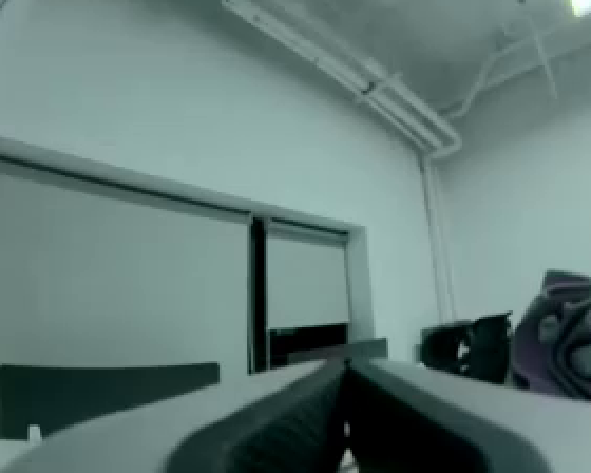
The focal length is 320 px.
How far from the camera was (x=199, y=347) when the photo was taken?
1538 mm

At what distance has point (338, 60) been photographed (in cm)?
201.2

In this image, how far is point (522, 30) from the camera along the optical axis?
2.312m

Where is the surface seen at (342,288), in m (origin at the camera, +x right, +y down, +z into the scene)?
(0.358, 0.398, 2.408)

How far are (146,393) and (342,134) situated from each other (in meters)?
2.145

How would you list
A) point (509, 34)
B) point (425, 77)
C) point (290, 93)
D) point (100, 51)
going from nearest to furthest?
point (100, 51) < point (290, 93) < point (509, 34) < point (425, 77)

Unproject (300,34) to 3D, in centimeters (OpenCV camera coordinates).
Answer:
(1.0, -126.8, 178.3)

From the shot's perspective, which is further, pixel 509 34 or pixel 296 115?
pixel 509 34

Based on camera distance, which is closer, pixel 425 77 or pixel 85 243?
pixel 85 243

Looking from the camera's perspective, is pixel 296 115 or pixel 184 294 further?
pixel 296 115

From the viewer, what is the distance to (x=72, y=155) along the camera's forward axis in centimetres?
115.9

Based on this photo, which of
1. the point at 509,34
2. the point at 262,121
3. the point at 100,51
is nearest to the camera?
the point at 100,51

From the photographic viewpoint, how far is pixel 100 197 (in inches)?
53.17

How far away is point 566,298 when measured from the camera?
0.190 meters

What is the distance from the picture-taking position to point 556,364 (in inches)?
7.51

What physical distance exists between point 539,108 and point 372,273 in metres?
2.550

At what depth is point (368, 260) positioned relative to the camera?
2.317 m

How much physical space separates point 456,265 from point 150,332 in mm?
2997

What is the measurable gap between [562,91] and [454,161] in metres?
1.416

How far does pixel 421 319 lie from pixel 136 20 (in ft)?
9.892

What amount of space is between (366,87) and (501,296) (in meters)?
2.393

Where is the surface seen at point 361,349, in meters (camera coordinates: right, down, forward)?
(0.414, 0.731, 1.977)

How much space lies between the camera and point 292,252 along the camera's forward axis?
213.2cm
